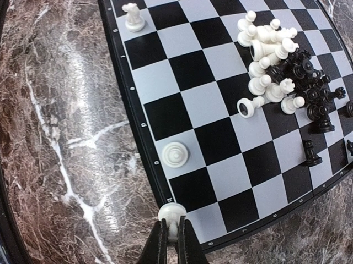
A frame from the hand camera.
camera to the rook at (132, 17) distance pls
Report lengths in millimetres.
137 millimetres.
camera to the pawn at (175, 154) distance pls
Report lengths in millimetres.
144 millimetres.
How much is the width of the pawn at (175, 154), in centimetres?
2.0 centimetres or so.
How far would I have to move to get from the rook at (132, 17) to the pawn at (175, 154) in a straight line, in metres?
Roughly 0.120 metres.
